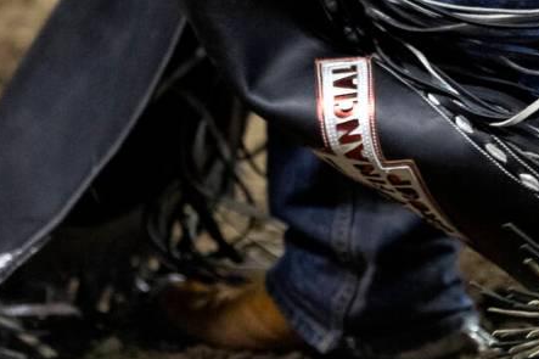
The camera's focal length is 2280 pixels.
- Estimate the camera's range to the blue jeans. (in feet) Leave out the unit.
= 6.0
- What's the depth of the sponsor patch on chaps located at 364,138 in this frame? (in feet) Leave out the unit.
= 5.3
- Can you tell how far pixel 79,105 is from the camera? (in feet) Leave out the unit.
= 6.1
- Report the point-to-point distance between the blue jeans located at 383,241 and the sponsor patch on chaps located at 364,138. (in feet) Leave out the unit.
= 0.7
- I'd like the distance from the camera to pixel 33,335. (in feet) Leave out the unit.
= 6.4
